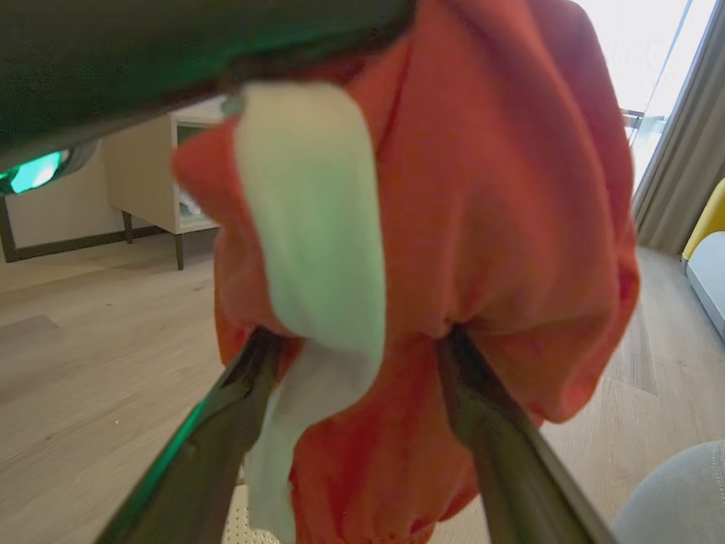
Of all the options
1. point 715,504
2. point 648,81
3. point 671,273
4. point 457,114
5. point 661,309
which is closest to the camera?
point 457,114

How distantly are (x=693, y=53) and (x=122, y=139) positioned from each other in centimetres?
357.1

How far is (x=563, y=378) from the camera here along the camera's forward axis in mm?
99

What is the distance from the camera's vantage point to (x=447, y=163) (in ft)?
0.238

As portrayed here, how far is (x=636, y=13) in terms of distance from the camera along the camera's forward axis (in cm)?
277.4

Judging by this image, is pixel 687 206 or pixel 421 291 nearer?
pixel 421 291

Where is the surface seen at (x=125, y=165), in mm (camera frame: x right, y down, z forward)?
(-810, -364, 1295)

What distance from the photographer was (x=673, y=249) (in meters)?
2.972

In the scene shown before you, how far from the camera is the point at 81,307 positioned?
105.7cm

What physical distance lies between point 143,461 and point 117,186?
1059mm

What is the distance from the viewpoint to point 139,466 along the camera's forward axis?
2.112ft

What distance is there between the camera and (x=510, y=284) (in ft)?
0.277

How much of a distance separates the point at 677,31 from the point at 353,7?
378.8 cm

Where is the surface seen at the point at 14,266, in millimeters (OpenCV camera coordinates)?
(-1122, -19, 1202)

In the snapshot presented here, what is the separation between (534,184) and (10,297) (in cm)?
141.3

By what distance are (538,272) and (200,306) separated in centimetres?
119.8

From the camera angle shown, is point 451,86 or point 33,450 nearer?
point 451,86

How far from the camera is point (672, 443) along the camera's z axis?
3.006ft

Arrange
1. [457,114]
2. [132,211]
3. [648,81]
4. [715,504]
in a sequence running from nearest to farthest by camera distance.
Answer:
[457,114]
[715,504]
[132,211]
[648,81]

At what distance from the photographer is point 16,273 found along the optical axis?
116.9 cm

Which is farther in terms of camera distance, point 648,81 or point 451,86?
point 648,81

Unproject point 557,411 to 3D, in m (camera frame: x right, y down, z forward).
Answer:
(0.052, 0.037, 0.105)

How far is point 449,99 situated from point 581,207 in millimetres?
35
